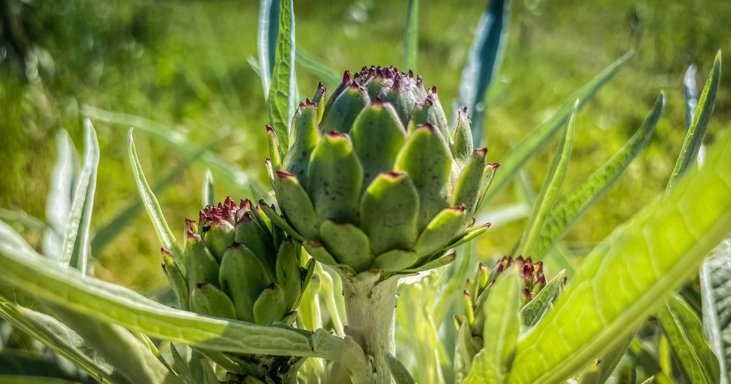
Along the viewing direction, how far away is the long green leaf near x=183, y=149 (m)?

I'd say 0.516 m.

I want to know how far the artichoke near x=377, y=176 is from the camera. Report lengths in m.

Maybe 0.290 m.

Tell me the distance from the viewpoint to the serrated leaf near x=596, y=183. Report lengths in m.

0.393 m, roughly.

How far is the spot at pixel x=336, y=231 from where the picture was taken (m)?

0.295 m from the camera.

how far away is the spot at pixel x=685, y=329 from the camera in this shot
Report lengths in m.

About 0.379 m from the camera.

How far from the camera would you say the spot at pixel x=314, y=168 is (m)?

0.297 m.

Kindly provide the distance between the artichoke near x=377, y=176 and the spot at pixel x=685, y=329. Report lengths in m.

Roughly 0.177 m.

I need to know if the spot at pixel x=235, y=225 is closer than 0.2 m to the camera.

no

